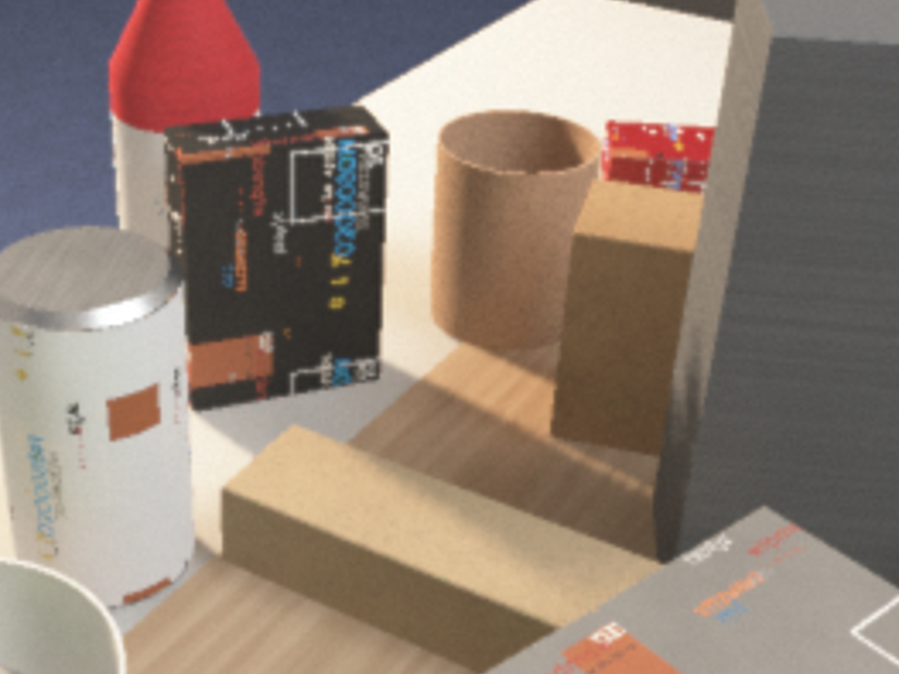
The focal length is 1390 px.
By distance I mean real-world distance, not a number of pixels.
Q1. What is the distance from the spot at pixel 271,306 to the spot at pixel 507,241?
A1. 11.0 centimeters

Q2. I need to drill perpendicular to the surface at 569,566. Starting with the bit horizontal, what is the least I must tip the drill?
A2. 90°

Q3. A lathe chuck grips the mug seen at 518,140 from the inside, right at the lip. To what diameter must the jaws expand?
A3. 7.1 centimeters

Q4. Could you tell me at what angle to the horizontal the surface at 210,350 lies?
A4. 89°

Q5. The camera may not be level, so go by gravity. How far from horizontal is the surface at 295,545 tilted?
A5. 90°

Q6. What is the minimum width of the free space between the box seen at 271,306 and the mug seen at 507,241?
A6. 4.1 centimeters

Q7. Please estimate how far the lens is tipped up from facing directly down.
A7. 59°

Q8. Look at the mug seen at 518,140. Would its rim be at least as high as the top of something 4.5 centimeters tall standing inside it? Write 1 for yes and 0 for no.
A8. 1

